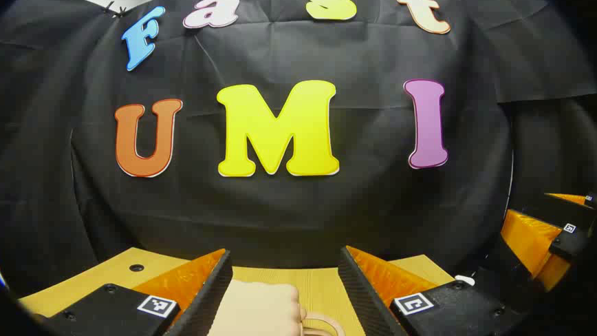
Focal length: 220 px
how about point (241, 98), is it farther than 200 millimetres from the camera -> Yes.
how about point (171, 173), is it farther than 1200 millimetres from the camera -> No.
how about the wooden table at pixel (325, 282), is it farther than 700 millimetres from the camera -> No.
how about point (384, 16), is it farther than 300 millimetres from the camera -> Yes.
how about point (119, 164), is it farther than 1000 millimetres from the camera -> No.
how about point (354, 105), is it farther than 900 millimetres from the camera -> No.
